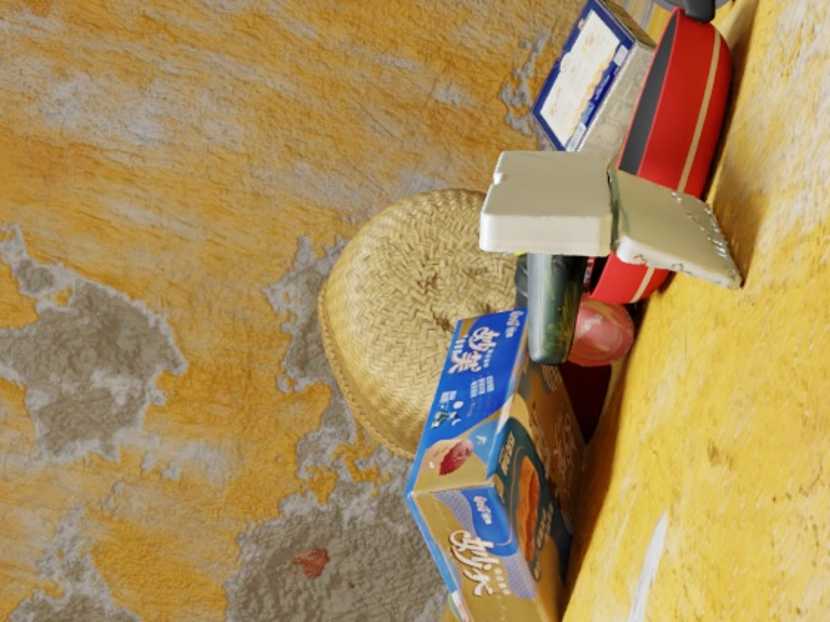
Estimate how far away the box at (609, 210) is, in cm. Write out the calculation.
Endpoints: (479, 221), (734, 261)
Real span ≈ 14.2 cm
Span in the image = √((734 - 479)² + (261 - 221)²) = 258 px
Focal length ≈ 1360 px
Distance = focal length · real span / span in the image = 1360 · 14.2 / 258 = 74.9 cm
